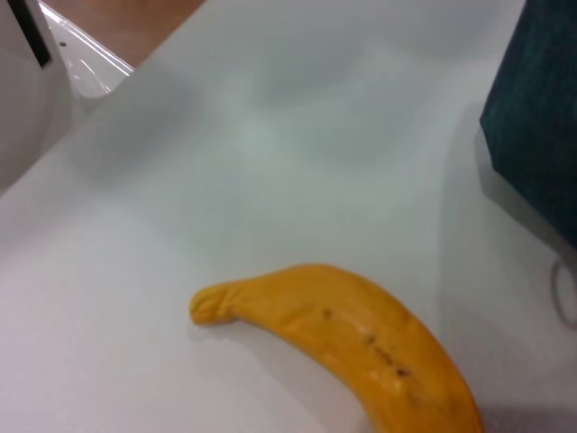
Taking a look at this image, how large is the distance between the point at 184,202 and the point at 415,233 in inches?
3.67

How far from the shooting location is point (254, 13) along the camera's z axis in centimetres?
24.6

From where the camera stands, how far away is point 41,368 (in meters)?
0.189

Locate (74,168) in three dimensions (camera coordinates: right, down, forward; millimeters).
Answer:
(-85, -20, 214)

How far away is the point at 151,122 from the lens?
22.4 cm

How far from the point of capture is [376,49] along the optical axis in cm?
24.8

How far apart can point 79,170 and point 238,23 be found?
9.4 cm

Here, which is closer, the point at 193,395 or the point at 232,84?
the point at 193,395

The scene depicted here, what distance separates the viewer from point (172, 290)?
0.203 meters

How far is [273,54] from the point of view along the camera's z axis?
241mm

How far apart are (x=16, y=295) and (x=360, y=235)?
0.129 metres

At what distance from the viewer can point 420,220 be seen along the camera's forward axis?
223 millimetres

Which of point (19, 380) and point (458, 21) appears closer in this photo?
point (19, 380)

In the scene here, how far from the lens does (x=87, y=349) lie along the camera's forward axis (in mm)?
193

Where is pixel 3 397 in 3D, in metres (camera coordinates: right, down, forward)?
(-0.098, 0.060, 0.185)

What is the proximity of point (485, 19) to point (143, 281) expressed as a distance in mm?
194

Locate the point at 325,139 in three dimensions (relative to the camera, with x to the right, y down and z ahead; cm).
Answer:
(1.3, -3.4, 23.1)

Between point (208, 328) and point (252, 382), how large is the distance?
0.025 m

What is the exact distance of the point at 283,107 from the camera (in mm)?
234

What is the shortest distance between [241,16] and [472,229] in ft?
0.448

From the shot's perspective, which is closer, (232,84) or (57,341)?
(57,341)
